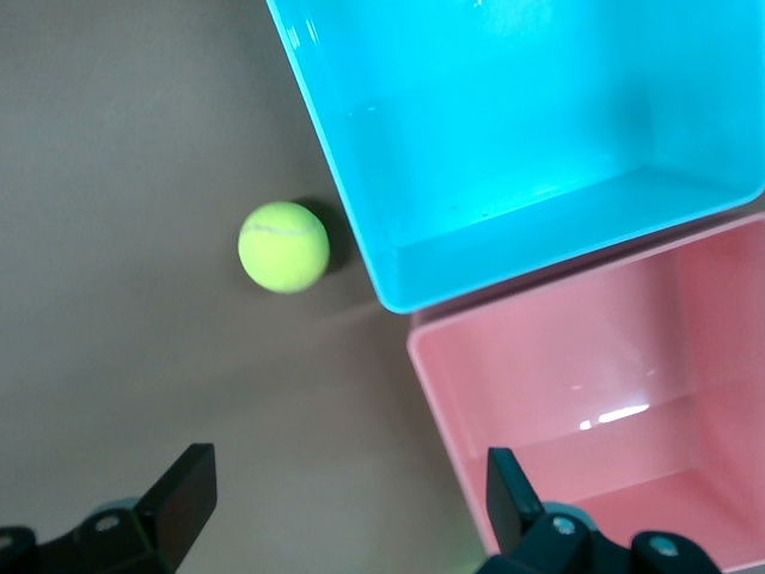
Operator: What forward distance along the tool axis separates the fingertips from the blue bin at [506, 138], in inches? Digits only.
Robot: 8.5
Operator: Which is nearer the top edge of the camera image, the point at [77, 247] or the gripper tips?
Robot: the point at [77, 247]
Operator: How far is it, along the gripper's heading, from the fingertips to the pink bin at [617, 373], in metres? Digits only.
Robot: 0.275
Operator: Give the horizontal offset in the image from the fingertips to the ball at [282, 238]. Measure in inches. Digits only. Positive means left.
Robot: 2.4
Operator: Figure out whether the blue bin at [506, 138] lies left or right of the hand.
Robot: right
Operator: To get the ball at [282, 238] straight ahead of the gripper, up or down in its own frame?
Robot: up
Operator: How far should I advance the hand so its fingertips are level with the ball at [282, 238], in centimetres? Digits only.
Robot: 17.6
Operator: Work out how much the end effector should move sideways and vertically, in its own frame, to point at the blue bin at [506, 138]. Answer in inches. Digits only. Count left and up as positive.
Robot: [-4.2, 6.1]
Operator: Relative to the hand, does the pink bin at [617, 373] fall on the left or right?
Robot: right
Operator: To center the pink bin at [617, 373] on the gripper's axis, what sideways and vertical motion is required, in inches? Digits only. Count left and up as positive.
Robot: [-9.4, -2.2]
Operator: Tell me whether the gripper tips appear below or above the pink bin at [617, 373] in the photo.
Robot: below
